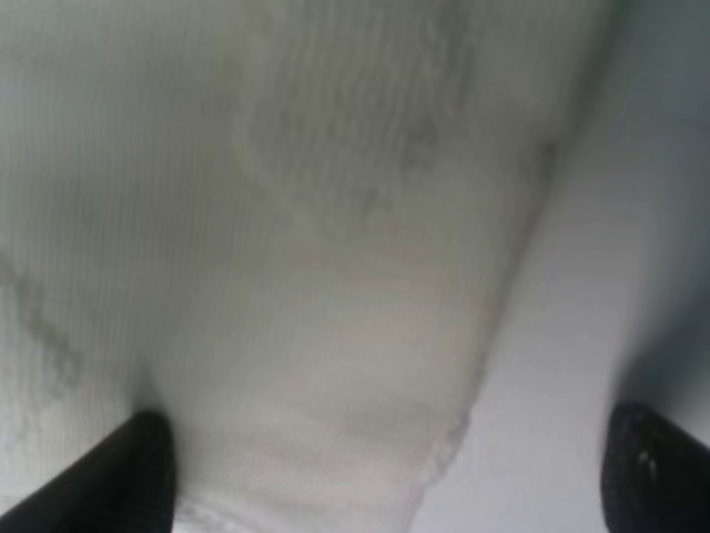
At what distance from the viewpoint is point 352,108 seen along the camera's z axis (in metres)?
0.091

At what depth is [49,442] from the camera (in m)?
0.113

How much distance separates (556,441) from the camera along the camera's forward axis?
11.1 centimetres

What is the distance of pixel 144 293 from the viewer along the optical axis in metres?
0.102

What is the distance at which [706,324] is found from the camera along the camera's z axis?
10.2 cm

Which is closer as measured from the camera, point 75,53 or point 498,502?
point 75,53

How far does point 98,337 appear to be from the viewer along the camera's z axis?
105 millimetres

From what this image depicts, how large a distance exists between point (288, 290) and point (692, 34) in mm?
64

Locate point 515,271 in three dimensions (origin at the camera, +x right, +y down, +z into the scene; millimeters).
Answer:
(24, 1, 99)

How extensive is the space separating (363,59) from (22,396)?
76 millimetres

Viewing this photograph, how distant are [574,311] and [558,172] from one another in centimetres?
2.2

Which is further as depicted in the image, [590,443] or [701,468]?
[590,443]

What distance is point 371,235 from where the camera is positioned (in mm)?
98

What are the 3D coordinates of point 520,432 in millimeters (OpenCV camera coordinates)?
(27, 27, 110)

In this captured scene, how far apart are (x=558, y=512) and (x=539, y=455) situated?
0.012 metres

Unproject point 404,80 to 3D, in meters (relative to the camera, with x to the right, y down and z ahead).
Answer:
(0.007, -0.024, 0.089)

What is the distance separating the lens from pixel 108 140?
0.093 meters

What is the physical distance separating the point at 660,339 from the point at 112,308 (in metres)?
0.083

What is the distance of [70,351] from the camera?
106 mm

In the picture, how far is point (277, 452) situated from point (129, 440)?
0.083 ft
